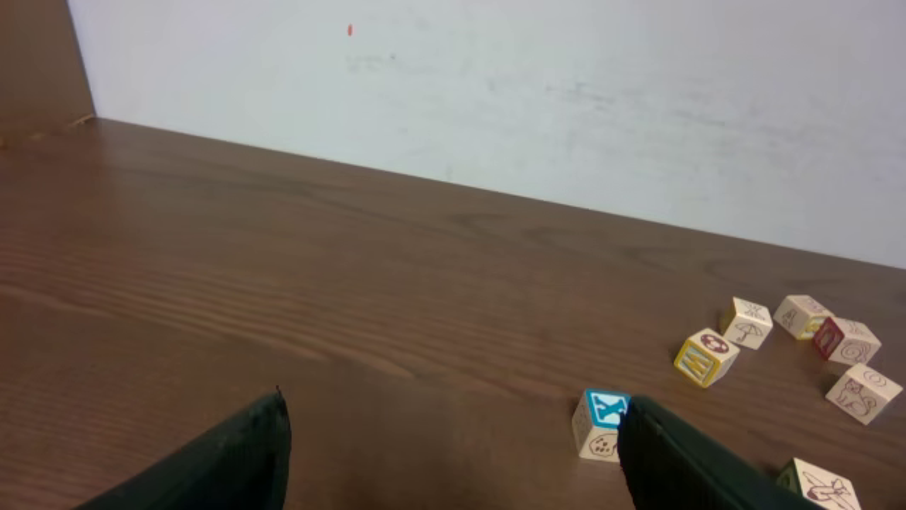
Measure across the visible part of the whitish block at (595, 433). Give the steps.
Real size ≈ 4.1 cm
Opposite edges: (591, 458), (604, 391)
Size in pixels = sqrt((604 - 591)^2 + (458 - 391)^2) = 68 px
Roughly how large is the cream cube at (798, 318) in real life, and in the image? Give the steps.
Real size ≈ 3.6 cm
Opposite edges: (788, 332), (813, 301)
Size in pixels = sqrt((813 - 788)^2 + (332 - 301)^2) = 40 px
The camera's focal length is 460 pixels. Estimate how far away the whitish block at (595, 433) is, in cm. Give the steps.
Depth = focal length * real size / size in pixels = 460 * 4.1 / 68 = 27.7 cm
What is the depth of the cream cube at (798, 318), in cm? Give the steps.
Depth = focal length * real size / size in pixels = 460 * 3.6 / 40 = 41.4 cm
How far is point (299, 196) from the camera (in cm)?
52.4
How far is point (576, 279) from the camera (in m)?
0.460
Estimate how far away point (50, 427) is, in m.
0.251
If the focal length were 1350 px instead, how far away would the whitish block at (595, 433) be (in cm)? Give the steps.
Depth = focal length * real size / size in pixels = 1350 * 4.1 / 68 = 81.4 cm
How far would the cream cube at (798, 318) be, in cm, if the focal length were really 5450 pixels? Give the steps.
Depth = focal length * real size / size in pixels = 5450 * 3.6 / 40 = 490.5 cm
